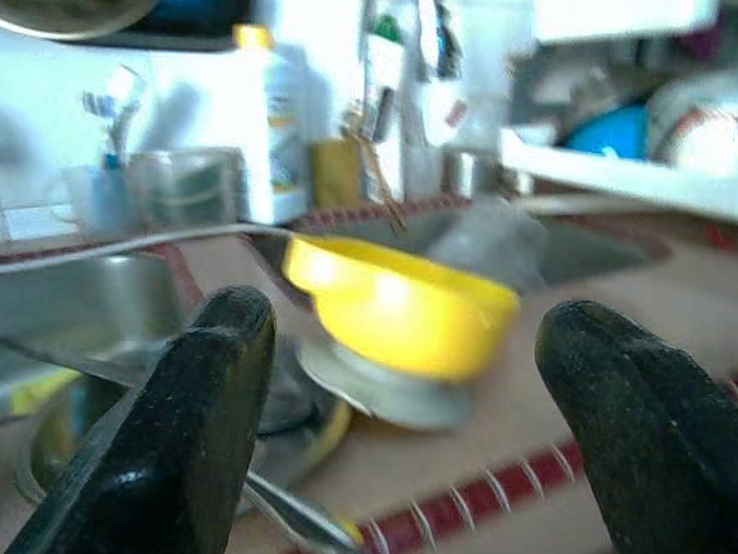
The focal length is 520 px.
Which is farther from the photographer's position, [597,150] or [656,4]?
[597,150]

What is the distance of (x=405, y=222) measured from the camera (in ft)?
2.420

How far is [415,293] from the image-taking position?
0.743 feet

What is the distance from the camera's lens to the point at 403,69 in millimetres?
684

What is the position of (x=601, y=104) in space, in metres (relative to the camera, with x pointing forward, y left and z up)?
(0.719, -0.330, 0.245)

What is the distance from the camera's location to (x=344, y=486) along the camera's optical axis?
22.7 cm

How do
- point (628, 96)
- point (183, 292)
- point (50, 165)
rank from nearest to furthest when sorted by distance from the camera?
point (183, 292) → point (50, 165) → point (628, 96)

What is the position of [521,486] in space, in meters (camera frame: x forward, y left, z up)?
(0.231, -0.069, -0.096)

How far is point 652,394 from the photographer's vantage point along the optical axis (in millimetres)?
68

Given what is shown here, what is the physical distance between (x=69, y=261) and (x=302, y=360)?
1.333 feet

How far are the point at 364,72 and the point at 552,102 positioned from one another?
1.062 ft

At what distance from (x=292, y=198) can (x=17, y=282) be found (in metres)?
0.315

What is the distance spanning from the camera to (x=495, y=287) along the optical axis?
1.038 ft

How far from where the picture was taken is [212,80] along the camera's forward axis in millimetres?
644

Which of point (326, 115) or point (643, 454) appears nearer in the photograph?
point (643, 454)

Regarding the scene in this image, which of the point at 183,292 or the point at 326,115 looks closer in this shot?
the point at 183,292

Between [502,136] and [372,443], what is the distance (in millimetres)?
633

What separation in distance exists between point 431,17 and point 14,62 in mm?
454

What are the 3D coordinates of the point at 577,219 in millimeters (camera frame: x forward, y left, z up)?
(670, -275, 76)

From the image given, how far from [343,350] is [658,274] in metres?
0.352

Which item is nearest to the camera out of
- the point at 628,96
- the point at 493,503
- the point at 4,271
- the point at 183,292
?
the point at 493,503

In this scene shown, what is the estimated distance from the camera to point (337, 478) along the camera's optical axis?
0.231 meters

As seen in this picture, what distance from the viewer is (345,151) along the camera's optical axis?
720mm
